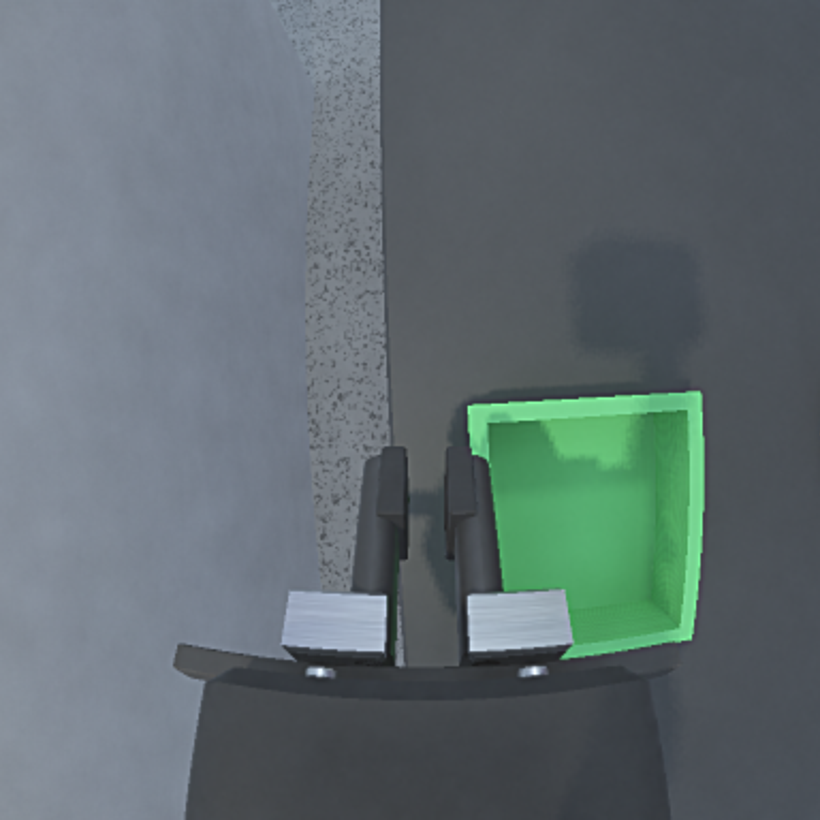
**Estimate the camera's range to the tray at (601, 511).**
17.4 centimetres.

**Which of pixel (714, 180) and pixel (421, 466) sits nearer to my fingertips?**
Pixel (421, 466).

**Estimate the straight-line distance from the gripper tips to pixel (778, 483).**
18.0 centimetres.

**Is the tray at (601, 511) found on the right side of the jaws from the camera's view?**
Yep.

